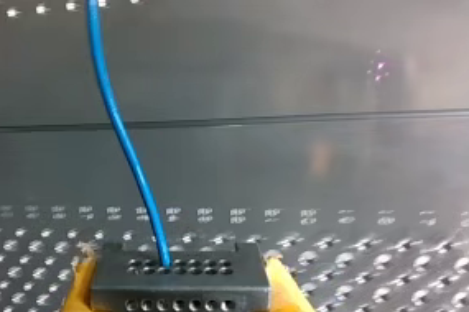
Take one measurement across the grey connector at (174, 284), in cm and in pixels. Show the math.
Real span ≈ 4.2 cm
Edge pixels: (91, 284), (267, 284)
Apparent span = 267 − 91 = 176 px
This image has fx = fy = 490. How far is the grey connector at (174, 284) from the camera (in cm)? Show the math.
Depth = focal length × real span / apparent span = 490 × 4.2 / 176 = 11.7 cm
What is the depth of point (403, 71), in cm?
24.7
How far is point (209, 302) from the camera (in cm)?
11.8
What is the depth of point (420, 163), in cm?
25.6
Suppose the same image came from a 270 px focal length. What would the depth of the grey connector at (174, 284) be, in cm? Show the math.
Depth = focal length × real span / apparent span = 270 × 4.2 / 176 = 6.4 cm
